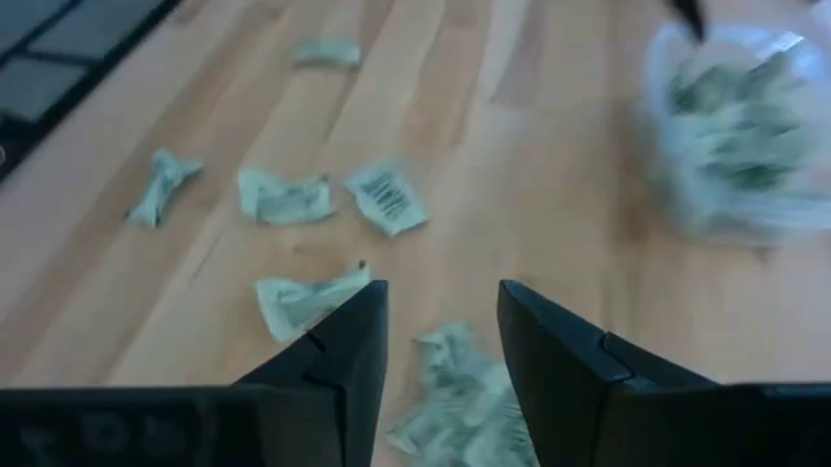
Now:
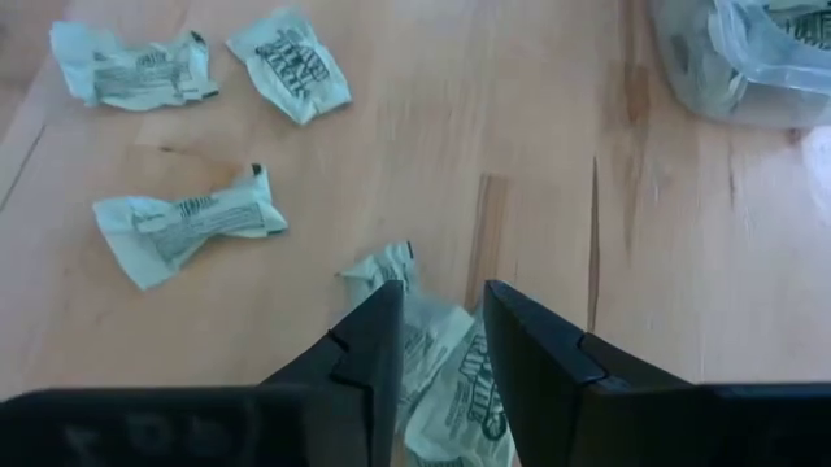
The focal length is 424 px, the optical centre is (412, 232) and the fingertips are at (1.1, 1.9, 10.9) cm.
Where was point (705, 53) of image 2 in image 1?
[681, 191]
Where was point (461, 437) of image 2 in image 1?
[505, 462]
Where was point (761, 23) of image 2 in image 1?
[715, 174]
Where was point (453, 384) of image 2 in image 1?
[498, 423]
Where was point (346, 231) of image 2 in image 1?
[421, 310]
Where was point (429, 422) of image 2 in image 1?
[481, 449]
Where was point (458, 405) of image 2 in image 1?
[502, 439]
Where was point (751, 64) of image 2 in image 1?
[711, 200]
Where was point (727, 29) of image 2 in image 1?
[691, 177]
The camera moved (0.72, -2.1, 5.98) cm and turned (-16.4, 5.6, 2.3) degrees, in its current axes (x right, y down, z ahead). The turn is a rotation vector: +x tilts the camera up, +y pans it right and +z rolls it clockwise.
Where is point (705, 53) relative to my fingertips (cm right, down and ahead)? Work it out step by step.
Match in image 1: (681, 191)
Lens distortion: small
With the camera's turn undone = (681, 191) rotated by (16.4, -5.6, -2.3) degrees = (639, 57)
Parallax in x = 639 - 705 = -66 px
Pixels from centre = 639 - 412 = 227 px
Depth = (focal length × move right - pixels from centre × move ahead) / parallax = (424 × 0.72 - 227 × 5.98) / (-66) = (305.28 - 1357.46) / (-66) = -1052.18 / (-66) = 15.9 cm
Right of the camera ≈ 11.2 cm
Down from the camera ≈ -6.8 cm
Offset = (right, down, depth) - fingertips = (11.2, -6.8, 15.9) - (1.1, 1.9, 10.9) = (10.1, -8.7, 5.0) cm
Would the fingertips close on that exact spot? no
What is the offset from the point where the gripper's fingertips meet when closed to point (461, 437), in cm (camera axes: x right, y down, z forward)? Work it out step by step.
Match in image 1: (505, 462)
Lens distortion: small
With the camera's turn undone = (505, 462) rotated by (16.4, -5.6, -2.3) degrees = (461, 318)
Parallax in y = 318 - 437 = -119 px
Pixels from centre = 318 - 232 = 86 px
Depth = (focal length × move down - pixels from centre × move ahead) / parallax = (424 × (-2.1) - 86 × 5.98) / (-119) = (-890.4 - 514.28) / (-119) = -1404.68 / (-119) = 11.8 cm
Right of the camera = (x - centre x) × depth / focal length = (461 - 412) × 11.8 / 424 = 1.4 cm
Down from the camera = (y - centre y) × depth / focal length = (437 - 232) × 11.8 / 424 = 5.7 cm
Offset = (right, down, depth) - fingertips = (1.4, 5.7, 11.8) - (1.1, 1.9, 10.9) = (0.3, 3.8, 0.9) cm
Would the fingertips close on that exact spot? no
